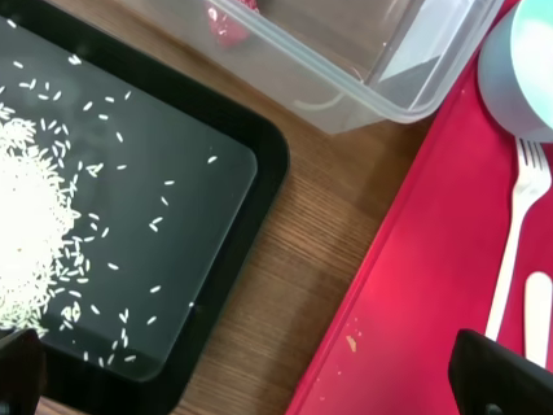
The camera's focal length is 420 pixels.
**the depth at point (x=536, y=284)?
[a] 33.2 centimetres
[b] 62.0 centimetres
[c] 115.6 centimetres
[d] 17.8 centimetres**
a

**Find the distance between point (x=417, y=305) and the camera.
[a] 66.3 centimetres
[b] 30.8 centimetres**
b

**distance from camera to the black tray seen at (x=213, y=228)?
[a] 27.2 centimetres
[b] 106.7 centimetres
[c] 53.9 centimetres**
a

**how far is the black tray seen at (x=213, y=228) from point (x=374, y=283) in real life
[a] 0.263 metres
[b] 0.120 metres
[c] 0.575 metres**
b

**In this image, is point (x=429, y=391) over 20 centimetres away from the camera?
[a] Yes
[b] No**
a

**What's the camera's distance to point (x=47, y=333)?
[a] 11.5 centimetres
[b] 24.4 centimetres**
b

